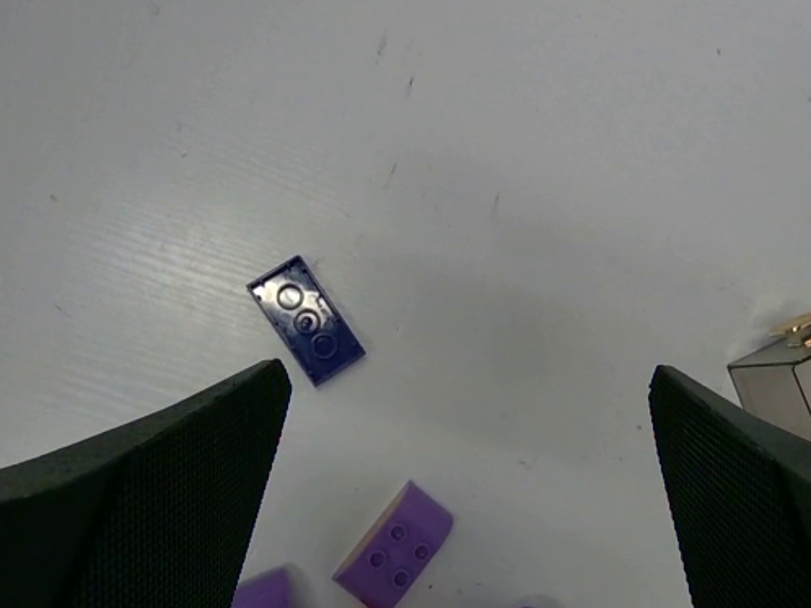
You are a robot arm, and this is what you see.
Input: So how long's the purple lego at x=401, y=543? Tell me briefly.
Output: About 59 millimetres.
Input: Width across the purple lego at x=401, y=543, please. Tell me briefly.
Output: About 33 millimetres, judging by the image.
